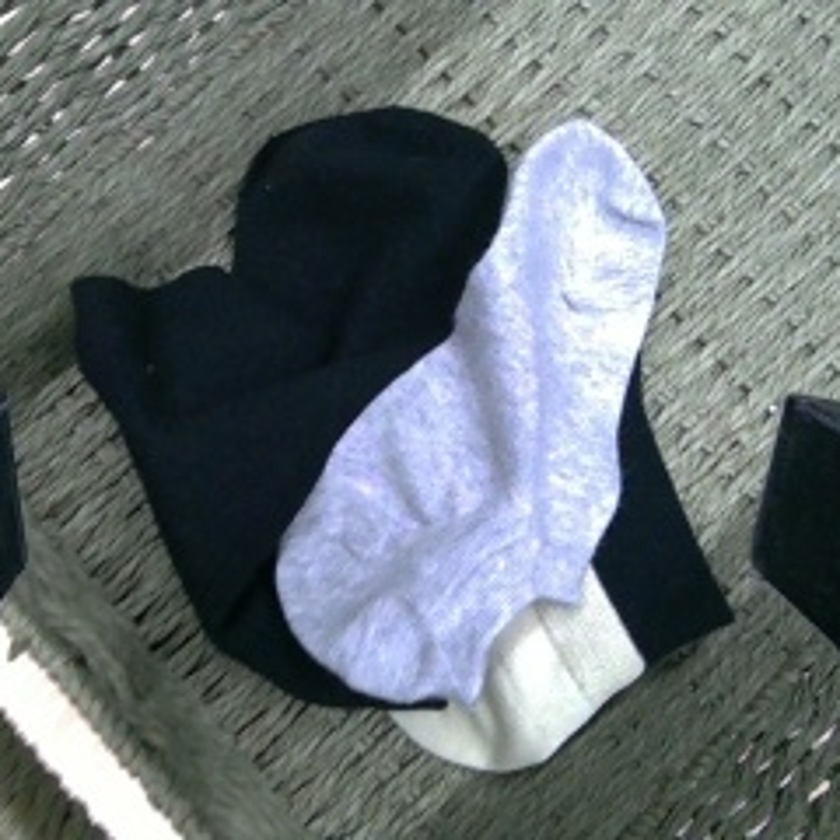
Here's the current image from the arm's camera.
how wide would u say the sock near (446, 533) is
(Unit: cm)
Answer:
Roughly 6 cm
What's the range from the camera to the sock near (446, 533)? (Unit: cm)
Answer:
Roughly 18 cm
